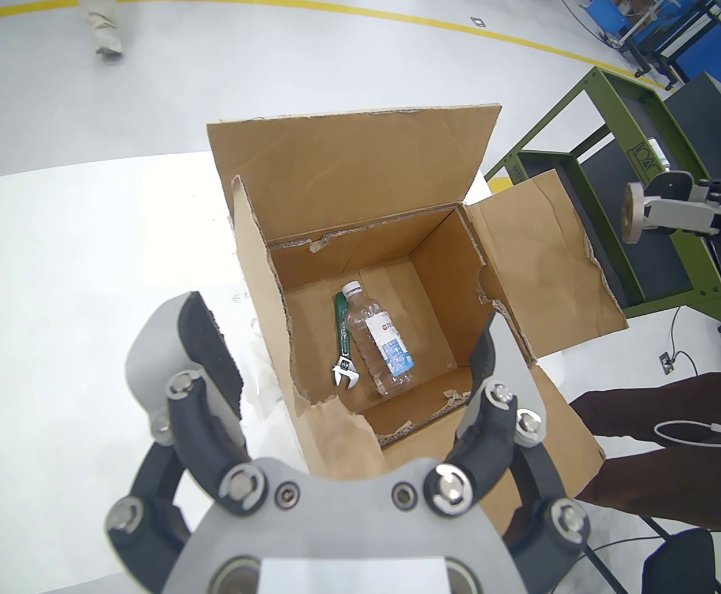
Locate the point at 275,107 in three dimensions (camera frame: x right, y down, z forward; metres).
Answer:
(-0.413, -0.919, 1.301)

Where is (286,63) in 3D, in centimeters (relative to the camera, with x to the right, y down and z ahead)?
(-39.1, -124.2, 140.8)

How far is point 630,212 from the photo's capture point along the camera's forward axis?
252 millimetres

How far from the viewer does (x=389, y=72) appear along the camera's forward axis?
1643 millimetres

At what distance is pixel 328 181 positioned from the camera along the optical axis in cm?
26.2

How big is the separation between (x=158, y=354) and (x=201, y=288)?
0.38 meters

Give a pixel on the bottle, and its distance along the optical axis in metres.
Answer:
(381,346), 0.398 metres

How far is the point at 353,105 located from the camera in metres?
1.47

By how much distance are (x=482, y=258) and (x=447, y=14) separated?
285.4cm

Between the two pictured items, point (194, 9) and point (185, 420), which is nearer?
point (185, 420)

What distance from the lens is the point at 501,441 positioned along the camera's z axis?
0.07 m

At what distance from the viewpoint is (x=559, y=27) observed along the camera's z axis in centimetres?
283.8

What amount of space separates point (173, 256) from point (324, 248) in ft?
0.83

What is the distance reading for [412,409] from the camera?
0.34 metres

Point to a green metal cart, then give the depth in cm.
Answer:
(623, 140), 68.1 cm

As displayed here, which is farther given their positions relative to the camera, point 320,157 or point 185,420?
point 320,157

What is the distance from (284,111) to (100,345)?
4.501ft

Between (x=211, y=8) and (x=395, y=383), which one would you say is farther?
(x=211, y=8)

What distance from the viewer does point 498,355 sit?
0.10 m
